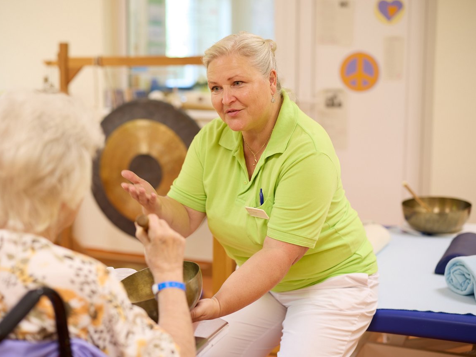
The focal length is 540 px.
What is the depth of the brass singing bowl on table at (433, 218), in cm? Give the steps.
Edges: (402, 211), (470, 211)
Actual span ~ 28.3 cm
Span in the image = 470 - 402 = 68 px
Distance from the camera = focal length * actual span / span in the image = 540 * 28.3 / 68 = 224.7 cm
